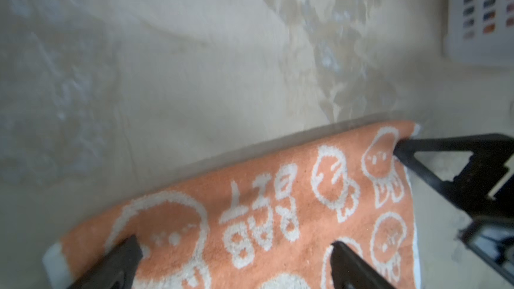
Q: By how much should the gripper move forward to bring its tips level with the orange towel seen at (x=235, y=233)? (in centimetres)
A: 2.1
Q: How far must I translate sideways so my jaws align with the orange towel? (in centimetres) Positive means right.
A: +0.2
